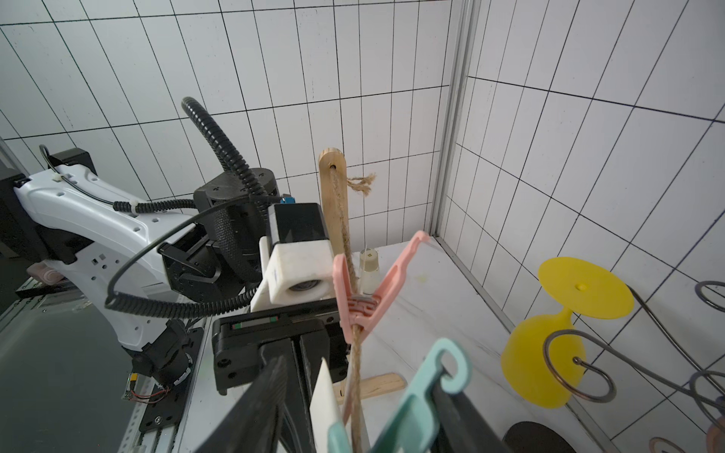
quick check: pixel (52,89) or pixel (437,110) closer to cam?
Pixel (52,89) sits closer.
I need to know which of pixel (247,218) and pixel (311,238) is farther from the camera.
Pixel (247,218), it's more distant.
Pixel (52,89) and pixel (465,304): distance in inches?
It's about 39.0 inches.
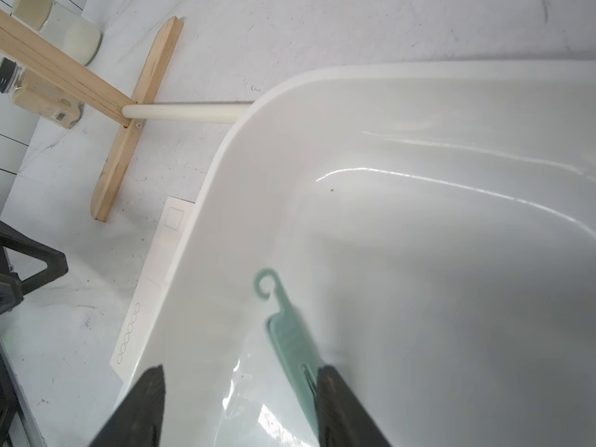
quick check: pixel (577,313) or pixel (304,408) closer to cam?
Pixel (577,313) sits closer.
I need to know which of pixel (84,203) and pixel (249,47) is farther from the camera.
Pixel (84,203), it's more distant.
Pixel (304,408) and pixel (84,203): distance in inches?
It's about 13.2 inches.
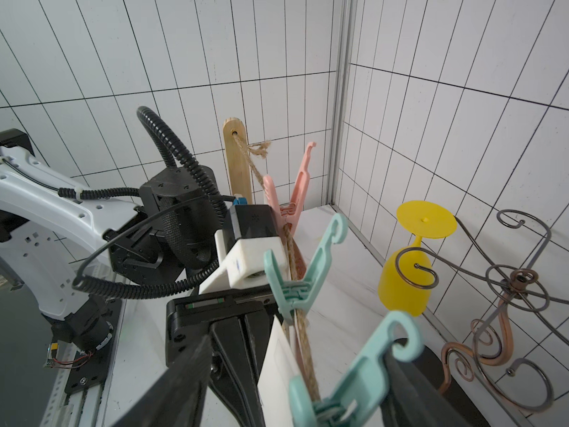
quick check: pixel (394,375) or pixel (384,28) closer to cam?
Pixel (394,375) sits closer.
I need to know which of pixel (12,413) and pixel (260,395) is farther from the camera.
Pixel (12,413), it's more distant.
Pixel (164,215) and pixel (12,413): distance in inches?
It's about 23.8 inches.
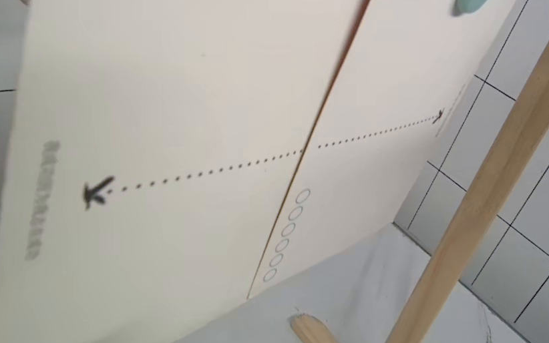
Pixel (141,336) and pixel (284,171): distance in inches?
It's about 2.5 inches.
